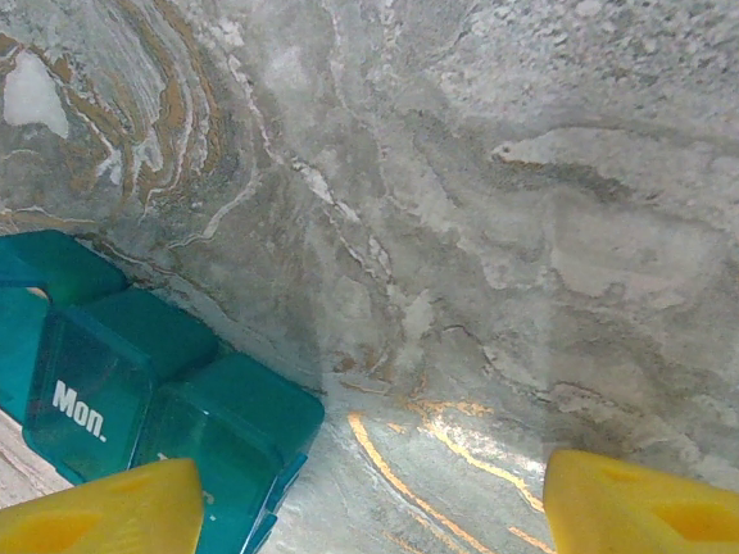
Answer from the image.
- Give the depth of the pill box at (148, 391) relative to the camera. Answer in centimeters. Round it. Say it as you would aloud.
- Nine centimetres
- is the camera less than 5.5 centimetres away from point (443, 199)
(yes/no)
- No
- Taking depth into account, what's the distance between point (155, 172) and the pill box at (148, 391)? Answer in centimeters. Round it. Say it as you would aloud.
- Five centimetres
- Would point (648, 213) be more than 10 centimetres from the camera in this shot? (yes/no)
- No
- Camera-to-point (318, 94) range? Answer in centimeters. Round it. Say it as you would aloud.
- Nine centimetres
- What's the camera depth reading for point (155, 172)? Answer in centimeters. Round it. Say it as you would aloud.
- Eleven centimetres
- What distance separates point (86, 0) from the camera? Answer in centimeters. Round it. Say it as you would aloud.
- Eleven centimetres
